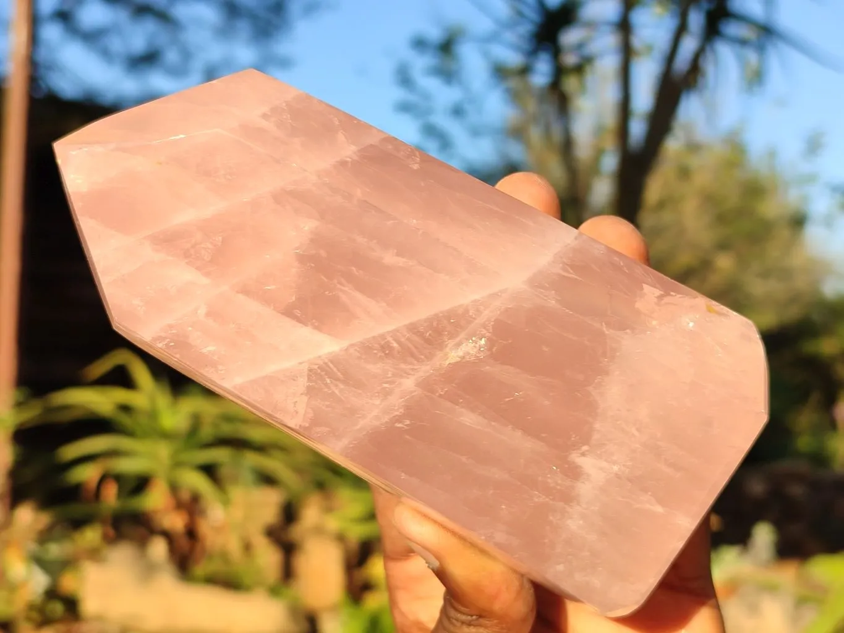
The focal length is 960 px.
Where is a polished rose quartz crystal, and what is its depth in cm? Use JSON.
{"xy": [420, 329], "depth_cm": 18.7}
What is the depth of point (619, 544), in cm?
17.3
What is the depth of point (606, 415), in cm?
18.2
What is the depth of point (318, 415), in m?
0.18
